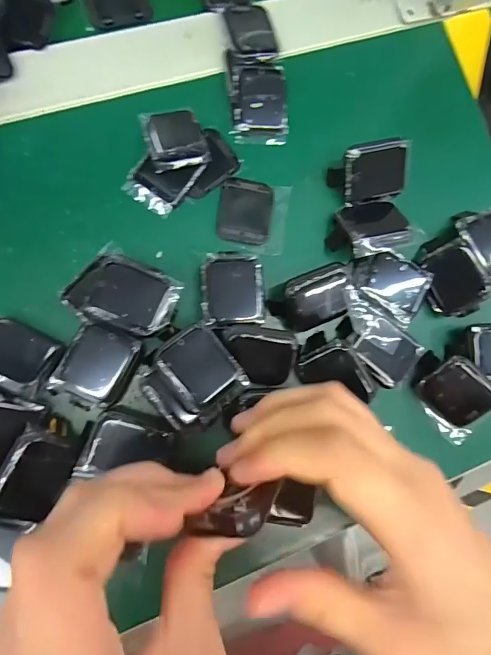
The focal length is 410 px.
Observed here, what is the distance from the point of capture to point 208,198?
0.843 ft

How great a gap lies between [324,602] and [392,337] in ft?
0.49

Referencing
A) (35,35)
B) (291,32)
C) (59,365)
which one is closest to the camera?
(59,365)

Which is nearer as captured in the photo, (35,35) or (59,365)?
(59,365)

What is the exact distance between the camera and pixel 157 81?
25.9cm

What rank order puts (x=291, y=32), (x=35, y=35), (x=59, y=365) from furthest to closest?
(x=291, y=32), (x=35, y=35), (x=59, y=365)

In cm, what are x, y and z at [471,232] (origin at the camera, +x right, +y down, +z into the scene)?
(14.7, -6.2, 26.8)

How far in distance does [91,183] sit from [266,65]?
0.440ft

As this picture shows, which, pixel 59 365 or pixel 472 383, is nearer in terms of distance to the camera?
pixel 59 365

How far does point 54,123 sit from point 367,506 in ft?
0.86

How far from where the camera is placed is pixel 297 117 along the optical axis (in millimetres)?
271

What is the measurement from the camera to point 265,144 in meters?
0.27

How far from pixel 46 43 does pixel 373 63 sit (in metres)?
0.21

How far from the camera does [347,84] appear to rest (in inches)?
11.04

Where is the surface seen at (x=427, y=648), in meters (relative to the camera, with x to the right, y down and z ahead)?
(0.063, 0.111, 0.142)

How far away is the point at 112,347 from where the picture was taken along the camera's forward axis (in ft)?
0.74

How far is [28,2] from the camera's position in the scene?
0.805ft

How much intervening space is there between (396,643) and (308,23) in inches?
13.38

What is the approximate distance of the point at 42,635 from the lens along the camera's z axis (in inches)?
3.72

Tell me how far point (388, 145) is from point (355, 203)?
3.8 cm

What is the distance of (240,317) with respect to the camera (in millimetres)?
239

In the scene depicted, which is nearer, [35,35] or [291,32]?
[35,35]

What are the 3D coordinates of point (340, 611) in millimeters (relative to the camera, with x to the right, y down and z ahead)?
(34, 103, 149)
